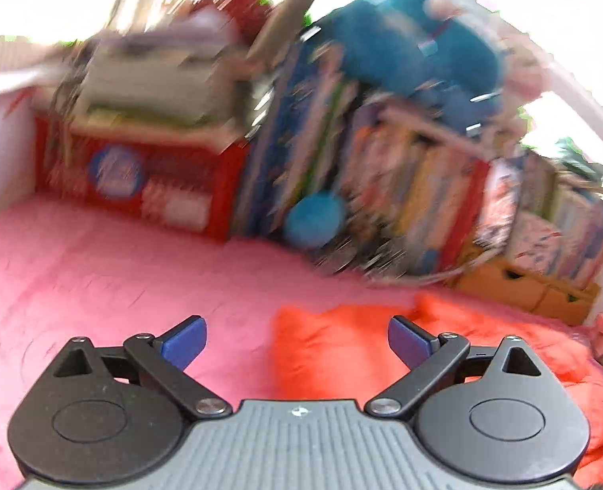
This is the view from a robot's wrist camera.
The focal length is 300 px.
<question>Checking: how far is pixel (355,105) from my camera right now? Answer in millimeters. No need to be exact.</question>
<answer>Somewhere near 352 millimetres.</answer>
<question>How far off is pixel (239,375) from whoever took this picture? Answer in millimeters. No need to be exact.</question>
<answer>Close to 208 millimetres.</answer>
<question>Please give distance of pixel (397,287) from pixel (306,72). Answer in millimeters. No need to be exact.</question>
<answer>Around 316 millimetres.</answer>
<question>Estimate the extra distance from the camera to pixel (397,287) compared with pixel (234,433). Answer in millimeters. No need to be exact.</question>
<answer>366 millimetres, approximately.</answer>
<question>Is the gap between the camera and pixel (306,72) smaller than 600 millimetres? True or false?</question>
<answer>True</answer>
